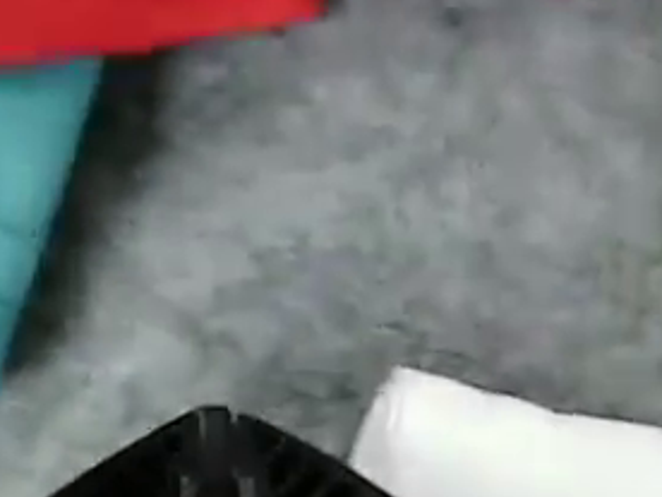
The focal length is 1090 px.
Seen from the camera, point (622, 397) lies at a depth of 13.3 cm.
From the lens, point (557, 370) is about 13.2 cm away.
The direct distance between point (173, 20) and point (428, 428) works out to 5.6 cm.
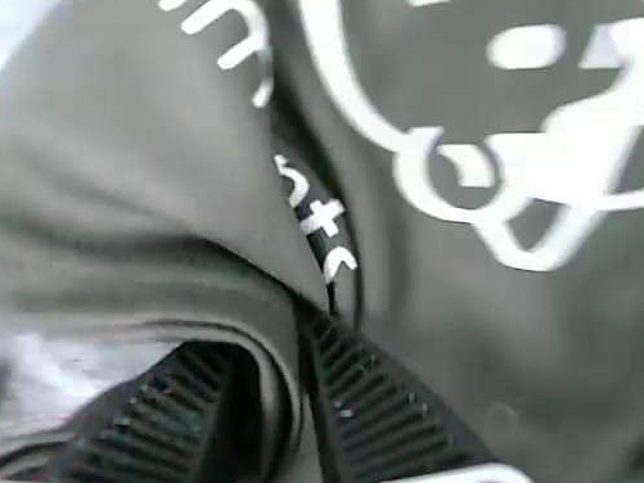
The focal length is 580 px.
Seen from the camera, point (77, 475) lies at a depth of 9.0 cm.
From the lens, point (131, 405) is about 10.6 cm away.
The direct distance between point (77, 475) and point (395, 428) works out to 5.2 cm.
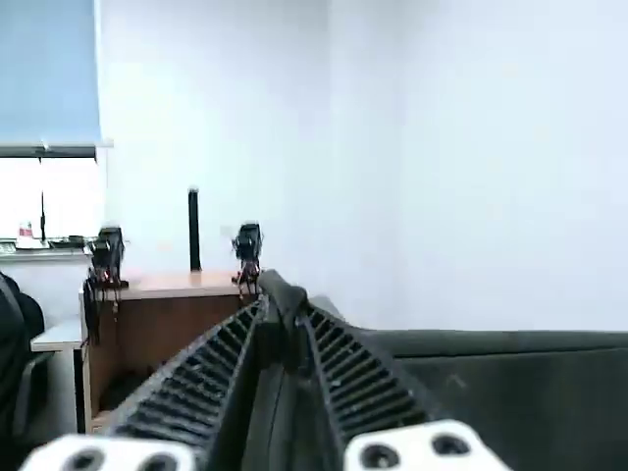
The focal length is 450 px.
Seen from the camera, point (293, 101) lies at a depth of 259.4 cm.
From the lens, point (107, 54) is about 264.3 cm away.
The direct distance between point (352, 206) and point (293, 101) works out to 72.7 cm.
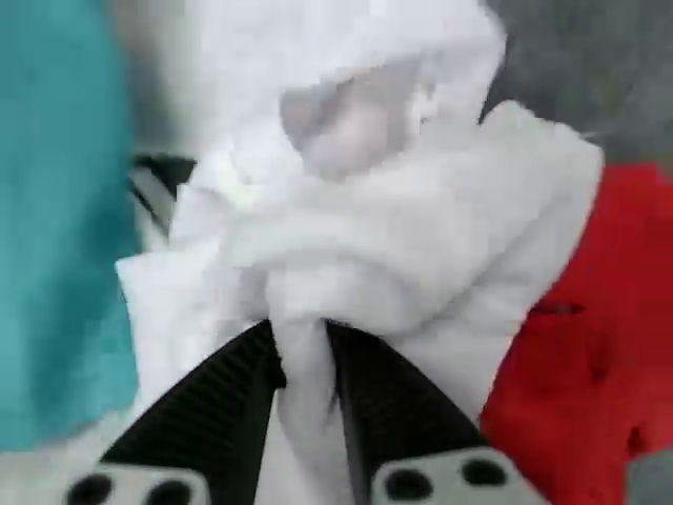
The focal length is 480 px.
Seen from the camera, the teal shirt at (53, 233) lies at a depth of 17.0 cm.
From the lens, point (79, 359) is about 19.0 cm away.
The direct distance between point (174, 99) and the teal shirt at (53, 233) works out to 6.5 cm.
